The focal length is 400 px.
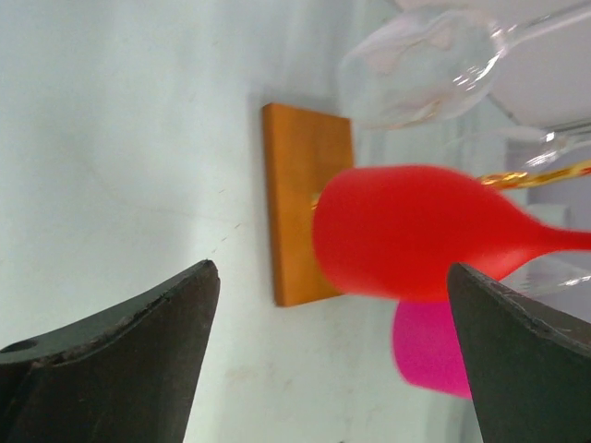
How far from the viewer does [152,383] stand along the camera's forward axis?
10.0cm

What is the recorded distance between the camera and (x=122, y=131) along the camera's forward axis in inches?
13.50

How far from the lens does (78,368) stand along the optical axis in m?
0.07

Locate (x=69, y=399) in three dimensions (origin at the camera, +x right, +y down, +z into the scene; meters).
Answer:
(-0.038, 0.030, 0.071)

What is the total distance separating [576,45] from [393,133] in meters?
0.40

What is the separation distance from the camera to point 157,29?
1.204 ft

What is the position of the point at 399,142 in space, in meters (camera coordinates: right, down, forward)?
(0.156, -0.118, 0.579)

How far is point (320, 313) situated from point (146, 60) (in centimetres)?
31.1

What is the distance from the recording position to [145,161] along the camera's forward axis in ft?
1.15

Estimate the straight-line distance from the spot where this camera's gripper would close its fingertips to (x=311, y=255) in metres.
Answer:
0.28

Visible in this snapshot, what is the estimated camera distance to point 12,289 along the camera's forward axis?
0.29 meters

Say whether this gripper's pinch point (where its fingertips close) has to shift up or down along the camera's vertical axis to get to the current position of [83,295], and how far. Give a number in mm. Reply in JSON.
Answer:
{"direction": "down", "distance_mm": 38}

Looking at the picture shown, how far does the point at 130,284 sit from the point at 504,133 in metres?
0.81

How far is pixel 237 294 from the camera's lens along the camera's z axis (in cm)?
39.6

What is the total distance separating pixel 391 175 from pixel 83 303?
25.2 cm

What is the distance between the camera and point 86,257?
320 mm

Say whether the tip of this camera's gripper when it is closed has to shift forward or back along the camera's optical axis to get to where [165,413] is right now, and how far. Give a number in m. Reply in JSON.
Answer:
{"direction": "back", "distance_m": 0.042}

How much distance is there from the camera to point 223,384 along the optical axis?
38.0cm

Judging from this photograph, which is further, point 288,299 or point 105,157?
point 288,299

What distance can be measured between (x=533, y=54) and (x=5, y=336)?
0.84 m

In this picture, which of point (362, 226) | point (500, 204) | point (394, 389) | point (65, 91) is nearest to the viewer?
point (500, 204)

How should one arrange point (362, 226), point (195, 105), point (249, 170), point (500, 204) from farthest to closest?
point (249, 170), point (195, 105), point (362, 226), point (500, 204)

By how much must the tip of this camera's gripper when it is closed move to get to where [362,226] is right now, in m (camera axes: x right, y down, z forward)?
(0.022, -0.015, 0.057)

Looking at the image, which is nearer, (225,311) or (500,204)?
(500,204)

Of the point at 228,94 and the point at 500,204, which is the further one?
the point at 228,94

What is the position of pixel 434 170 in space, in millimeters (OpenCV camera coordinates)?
(74, -27, 203)

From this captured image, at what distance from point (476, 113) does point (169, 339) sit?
31.07 inches
